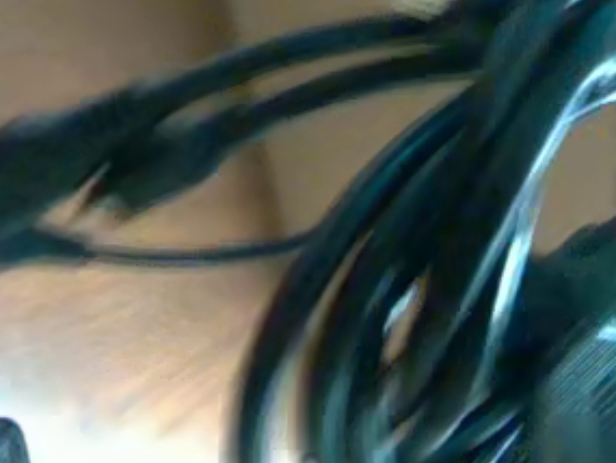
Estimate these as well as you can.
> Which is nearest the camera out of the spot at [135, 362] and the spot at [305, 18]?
The spot at [135, 362].
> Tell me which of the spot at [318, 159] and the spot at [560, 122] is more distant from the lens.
The spot at [318, 159].
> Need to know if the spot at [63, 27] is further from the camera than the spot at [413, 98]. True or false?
False.
